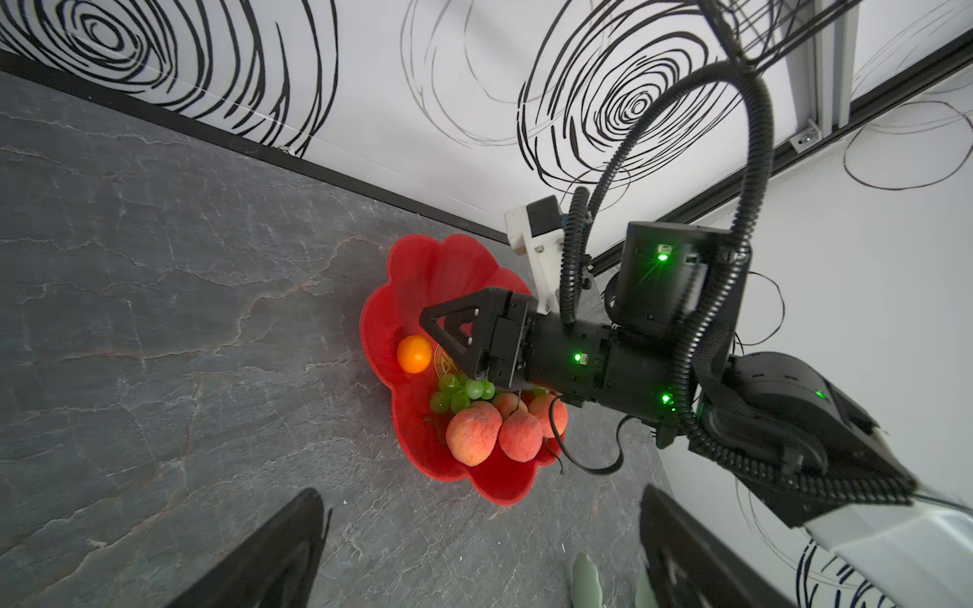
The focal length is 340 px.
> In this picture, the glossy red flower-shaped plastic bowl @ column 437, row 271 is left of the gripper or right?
Left.
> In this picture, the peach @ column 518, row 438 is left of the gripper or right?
Right.
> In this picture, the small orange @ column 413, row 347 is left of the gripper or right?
Left.
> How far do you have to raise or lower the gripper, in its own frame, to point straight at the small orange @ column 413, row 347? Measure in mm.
Down: 79 mm.
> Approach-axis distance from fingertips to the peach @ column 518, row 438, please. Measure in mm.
168 mm.
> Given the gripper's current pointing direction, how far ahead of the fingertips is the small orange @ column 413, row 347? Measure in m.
0.198 m.
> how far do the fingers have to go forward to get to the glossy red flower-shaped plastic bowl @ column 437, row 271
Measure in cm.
28.9 cm.
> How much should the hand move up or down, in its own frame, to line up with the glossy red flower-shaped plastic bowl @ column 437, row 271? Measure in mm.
Down: 45 mm.
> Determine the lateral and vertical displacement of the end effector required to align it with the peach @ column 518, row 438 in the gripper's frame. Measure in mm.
Right: 35 mm and down: 152 mm.
